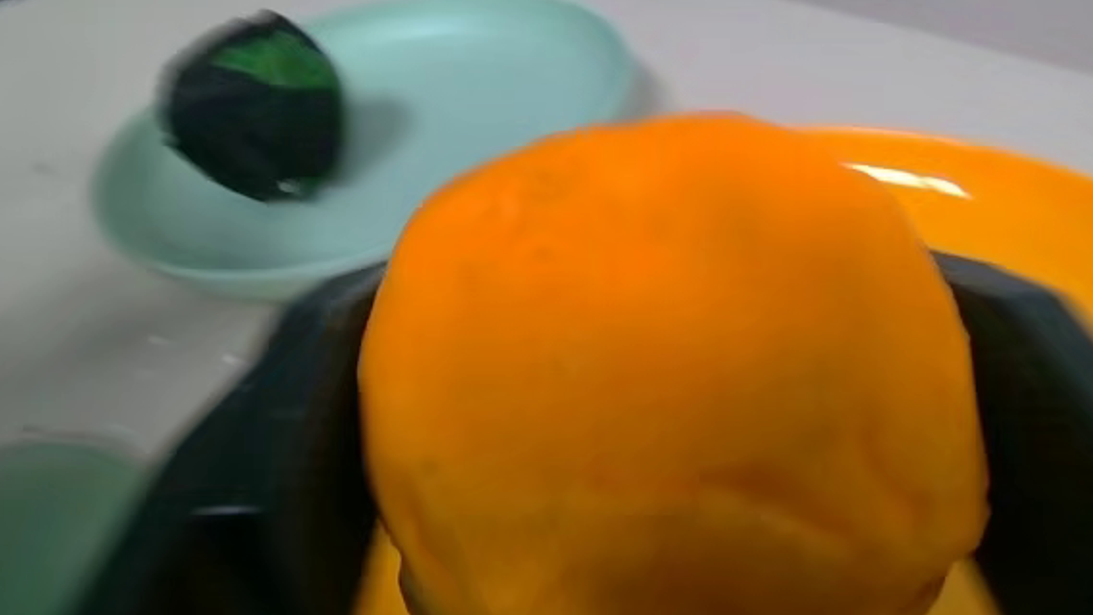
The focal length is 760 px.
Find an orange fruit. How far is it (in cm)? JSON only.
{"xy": [677, 464], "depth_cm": 5.7}
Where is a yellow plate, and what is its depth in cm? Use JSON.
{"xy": [1086, 239], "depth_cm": 18.2}
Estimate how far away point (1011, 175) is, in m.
0.20
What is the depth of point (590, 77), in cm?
29.4
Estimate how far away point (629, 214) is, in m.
0.07
